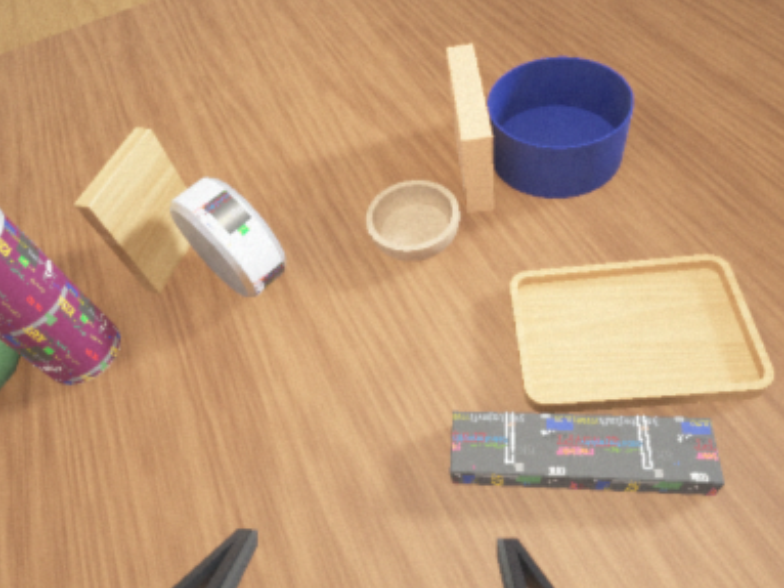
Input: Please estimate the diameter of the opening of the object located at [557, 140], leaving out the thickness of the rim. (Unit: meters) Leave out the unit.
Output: 0.103
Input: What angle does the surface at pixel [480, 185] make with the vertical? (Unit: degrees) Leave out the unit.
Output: 0
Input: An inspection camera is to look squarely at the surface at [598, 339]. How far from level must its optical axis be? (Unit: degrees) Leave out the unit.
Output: 90
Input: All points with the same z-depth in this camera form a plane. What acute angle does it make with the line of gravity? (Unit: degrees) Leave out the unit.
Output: 54
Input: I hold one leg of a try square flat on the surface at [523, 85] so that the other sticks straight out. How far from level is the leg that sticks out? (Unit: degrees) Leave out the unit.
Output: 0
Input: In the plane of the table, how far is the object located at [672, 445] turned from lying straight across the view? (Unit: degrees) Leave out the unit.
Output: 6
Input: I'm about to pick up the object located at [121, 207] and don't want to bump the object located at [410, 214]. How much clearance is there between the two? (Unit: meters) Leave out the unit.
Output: 0.143
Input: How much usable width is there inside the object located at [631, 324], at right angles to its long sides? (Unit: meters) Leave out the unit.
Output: 0.088
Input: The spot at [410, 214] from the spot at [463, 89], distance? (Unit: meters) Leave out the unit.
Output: 0.099
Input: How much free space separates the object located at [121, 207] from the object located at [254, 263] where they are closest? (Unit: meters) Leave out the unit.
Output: 0.018
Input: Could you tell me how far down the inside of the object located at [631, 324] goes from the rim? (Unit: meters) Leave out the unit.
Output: 0.009
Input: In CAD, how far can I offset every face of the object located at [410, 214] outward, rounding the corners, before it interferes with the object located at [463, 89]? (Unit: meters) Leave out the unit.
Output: 0.009
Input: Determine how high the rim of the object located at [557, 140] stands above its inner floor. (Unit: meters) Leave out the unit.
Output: 0.046
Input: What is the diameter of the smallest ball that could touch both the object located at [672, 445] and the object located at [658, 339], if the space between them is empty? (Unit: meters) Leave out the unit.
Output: 0.009
